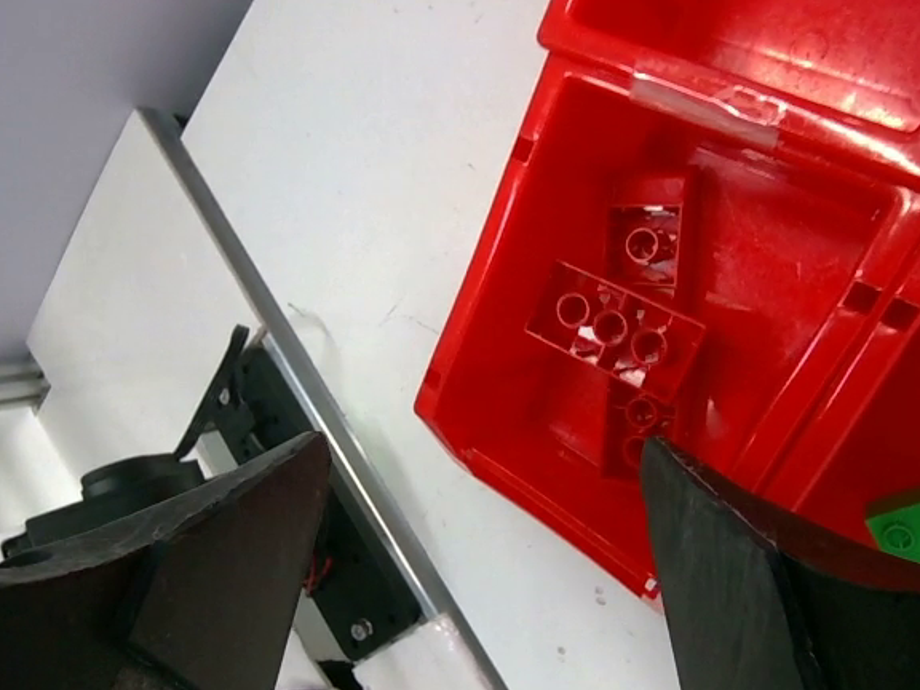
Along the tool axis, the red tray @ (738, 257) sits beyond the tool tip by 0.109 m.
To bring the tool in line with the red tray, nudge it right.
